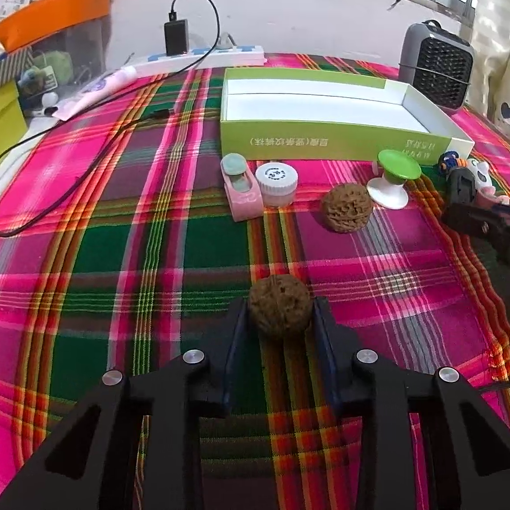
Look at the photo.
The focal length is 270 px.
**How far is the plaid cloth near (122, 276) from the small round jar near (277, 180) (millimetres)? Answer in JSON.**
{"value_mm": 107}

**Looking at this photo, is the small round jar near (277, 180) or the green box near (277, 112) farther from where the picture was taken? Answer in JSON.**
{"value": "green box"}

**Can you tell how far the plaid cloth is from the camera (millimetres)? Answer in JSON.**
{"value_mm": 133}

**Tell me how wide the small round jar near (277, 180) is. In millimetres, please. Answer in JSON.**
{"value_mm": 23}

